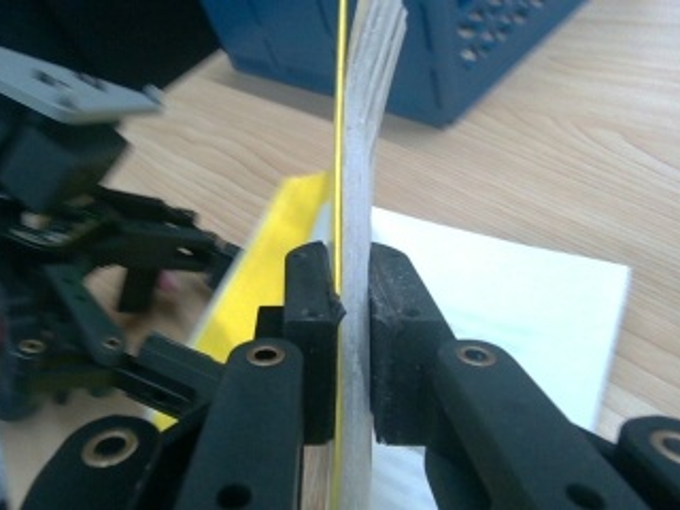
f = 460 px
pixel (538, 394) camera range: 0.065 m.
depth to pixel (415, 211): 0.249 m.
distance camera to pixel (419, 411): 0.081 m.
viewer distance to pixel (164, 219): 0.223 m.
